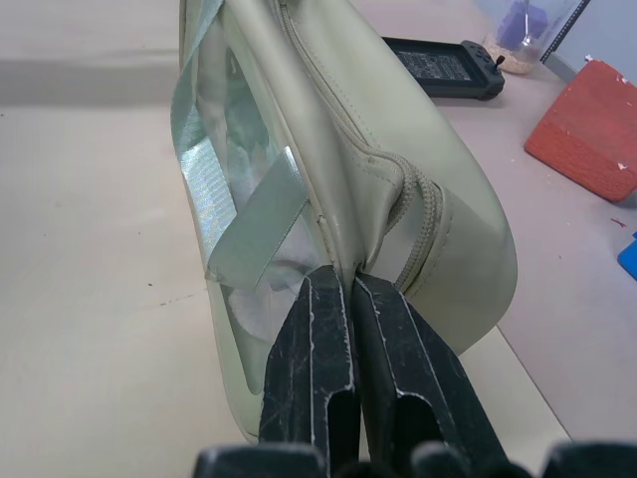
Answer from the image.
Query: need distance the spot at pixel 116,351 to the spot at pixel 28,58
A) 61.2 cm B) 14.9 cm C) 30.2 cm
Result: C
Query: Using depth, how far is the spot at pixel 130,388 from the spot at pixel 84,376?
A) 2.5 cm B) 3.7 cm
Result: A
Query: How far does the camera sit from the spot at pixel 28,58?
A) 17.6 cm B) 4.5 cm C) 8.8 cm D) 34.9 cm
Result: D
